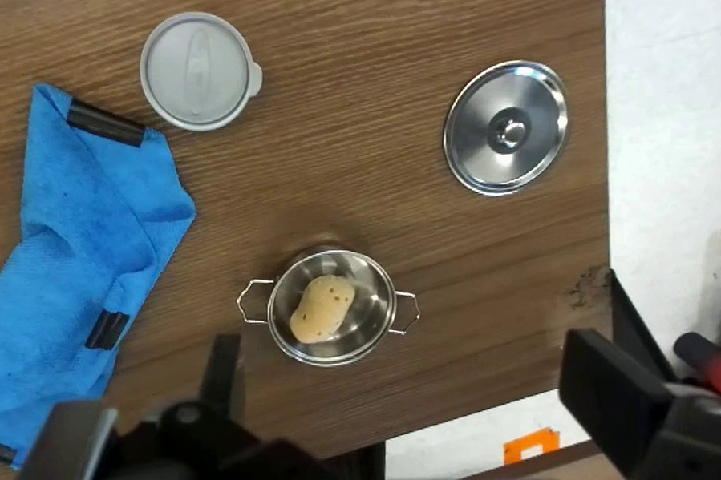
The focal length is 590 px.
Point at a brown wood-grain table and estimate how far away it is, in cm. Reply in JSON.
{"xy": [475, 256], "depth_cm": 48.7}
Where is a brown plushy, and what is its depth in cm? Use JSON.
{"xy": [322, 308], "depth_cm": 46.1}
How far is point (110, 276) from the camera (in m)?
0.416
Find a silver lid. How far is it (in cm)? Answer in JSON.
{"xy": [506, 129], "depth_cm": 44.3}
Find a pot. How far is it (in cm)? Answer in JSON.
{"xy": [370, 316], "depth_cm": 48.7}
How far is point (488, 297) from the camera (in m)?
0.505
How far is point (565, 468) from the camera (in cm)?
40.0
